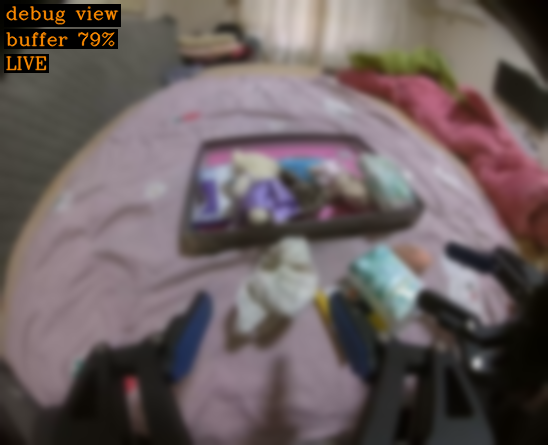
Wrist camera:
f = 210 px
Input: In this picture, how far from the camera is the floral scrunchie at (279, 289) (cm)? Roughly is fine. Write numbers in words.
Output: fifteen centimetres
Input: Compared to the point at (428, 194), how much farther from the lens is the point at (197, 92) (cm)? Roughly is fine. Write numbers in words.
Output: twenty-seven centimetres
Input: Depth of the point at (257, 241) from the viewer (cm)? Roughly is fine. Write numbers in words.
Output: twenty-one centimetres
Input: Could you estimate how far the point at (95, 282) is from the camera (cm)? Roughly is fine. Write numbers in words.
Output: eighteen centimetres
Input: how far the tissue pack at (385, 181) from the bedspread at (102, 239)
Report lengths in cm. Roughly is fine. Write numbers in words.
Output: thirty-seven centimetres
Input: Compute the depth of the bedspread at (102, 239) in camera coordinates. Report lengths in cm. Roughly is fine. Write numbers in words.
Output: twenty-two centimetres
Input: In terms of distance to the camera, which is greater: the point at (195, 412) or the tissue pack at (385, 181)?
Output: the tissue pack at (385, 181)
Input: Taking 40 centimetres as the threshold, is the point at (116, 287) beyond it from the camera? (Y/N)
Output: N
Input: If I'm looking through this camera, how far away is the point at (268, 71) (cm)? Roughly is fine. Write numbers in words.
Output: ninety-six centimetres
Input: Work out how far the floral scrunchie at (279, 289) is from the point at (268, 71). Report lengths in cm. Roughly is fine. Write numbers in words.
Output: one hundred thirty-two centimetres
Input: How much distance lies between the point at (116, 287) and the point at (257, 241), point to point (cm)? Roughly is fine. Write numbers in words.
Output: seventeen centimetres
